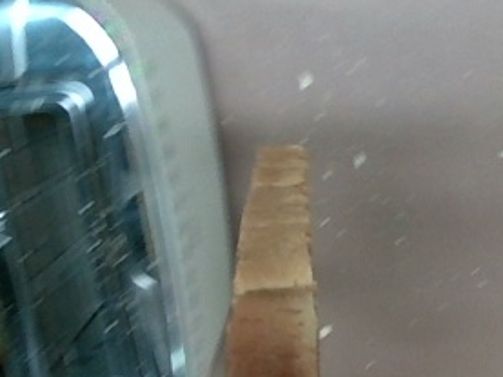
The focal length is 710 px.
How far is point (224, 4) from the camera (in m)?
0.462
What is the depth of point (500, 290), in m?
0.519
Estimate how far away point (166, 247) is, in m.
0.326
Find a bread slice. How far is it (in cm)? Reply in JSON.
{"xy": [273, 334], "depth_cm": 13.3}
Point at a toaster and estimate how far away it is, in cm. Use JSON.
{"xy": [4, 245], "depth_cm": 32.3}
